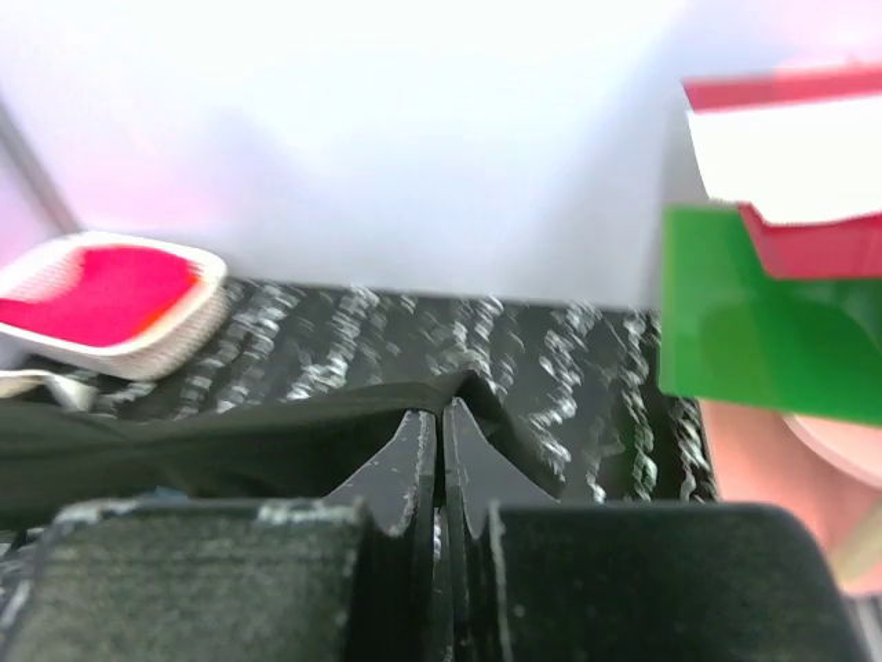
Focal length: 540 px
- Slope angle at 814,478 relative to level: 1 deg
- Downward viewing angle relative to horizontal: 43 deg
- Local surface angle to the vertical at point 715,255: 89 deg
